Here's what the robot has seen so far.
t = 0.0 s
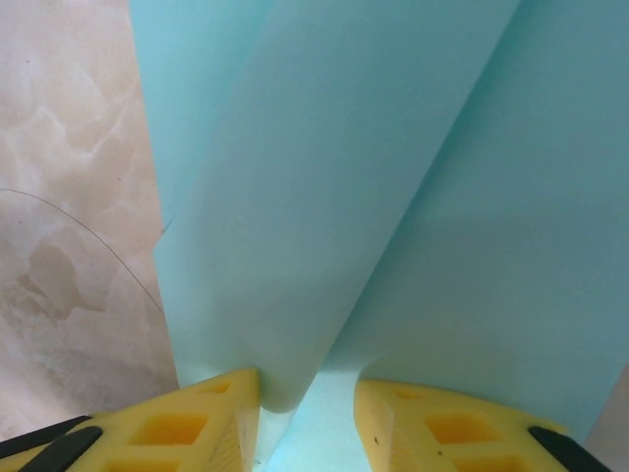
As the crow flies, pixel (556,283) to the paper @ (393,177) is 31 mm.
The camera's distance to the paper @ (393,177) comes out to 66 mm.
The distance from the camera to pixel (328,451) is 101 mm.
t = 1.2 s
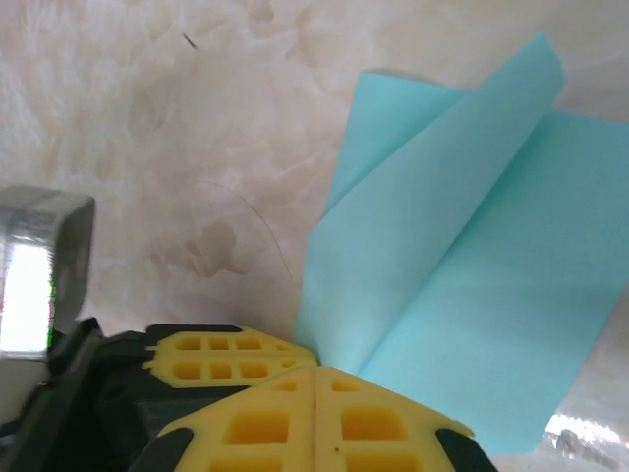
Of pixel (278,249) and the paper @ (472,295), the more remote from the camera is pixel (278,249).
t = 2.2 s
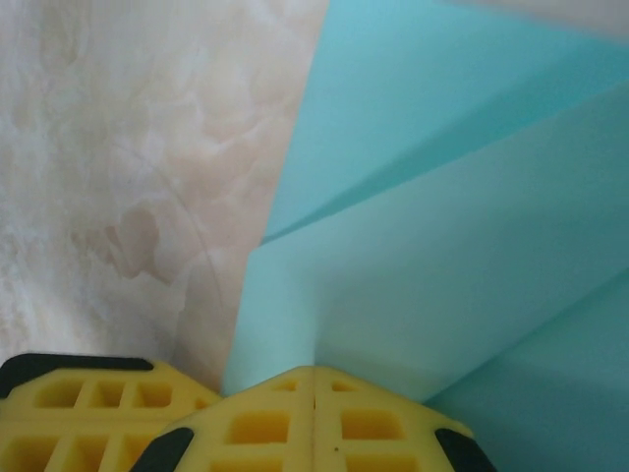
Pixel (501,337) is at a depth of 65 mm.
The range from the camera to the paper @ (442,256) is 69 mm.
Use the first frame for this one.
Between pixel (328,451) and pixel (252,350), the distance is 35 mm.
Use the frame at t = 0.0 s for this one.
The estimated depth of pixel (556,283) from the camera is 61 mm.
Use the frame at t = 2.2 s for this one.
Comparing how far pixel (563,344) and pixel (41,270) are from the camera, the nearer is pixel (563,344).
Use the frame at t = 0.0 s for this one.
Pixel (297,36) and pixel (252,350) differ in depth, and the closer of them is pixel (297,36).
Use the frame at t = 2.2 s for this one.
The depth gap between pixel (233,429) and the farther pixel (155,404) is 44 mm.
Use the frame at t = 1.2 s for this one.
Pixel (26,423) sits 113 mm from the camera.
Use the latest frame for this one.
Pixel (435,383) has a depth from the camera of 74 mm.
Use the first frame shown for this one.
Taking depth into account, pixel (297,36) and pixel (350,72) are 11 mm apart.
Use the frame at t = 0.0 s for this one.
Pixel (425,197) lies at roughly 65 mm from the camera.
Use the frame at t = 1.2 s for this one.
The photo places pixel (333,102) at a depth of 143 mm.
